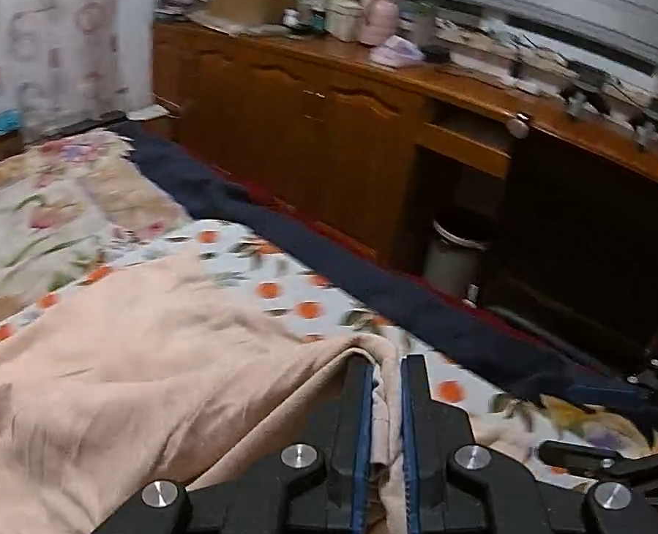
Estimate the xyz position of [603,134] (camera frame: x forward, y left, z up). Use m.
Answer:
(1.067, -0.763, 0.379)

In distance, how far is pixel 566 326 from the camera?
84.9 centimetres

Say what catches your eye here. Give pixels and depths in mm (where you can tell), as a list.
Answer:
- beige garment [121,390]
- wooden dresser [326,120]: 1440 mm

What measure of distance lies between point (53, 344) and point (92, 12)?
190.9cm

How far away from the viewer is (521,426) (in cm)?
29.3

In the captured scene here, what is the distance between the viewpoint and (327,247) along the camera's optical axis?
89.1cm

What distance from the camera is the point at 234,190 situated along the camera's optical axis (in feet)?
3.380

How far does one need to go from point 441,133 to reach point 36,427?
3.915ft

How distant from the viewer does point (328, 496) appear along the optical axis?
76 millimetres

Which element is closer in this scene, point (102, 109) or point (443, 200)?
point (443, 200)

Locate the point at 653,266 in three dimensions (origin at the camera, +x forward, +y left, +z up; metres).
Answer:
(0.648, -0.567, -0.001)

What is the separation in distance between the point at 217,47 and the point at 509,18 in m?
1.125

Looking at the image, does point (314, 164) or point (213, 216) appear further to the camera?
point (314, 164)

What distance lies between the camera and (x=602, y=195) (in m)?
0.650

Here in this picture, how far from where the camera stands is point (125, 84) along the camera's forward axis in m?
1.892

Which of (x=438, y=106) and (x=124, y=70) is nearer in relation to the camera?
(x=438, y=106)

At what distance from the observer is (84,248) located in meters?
0.820

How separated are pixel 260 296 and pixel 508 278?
0.662 metres
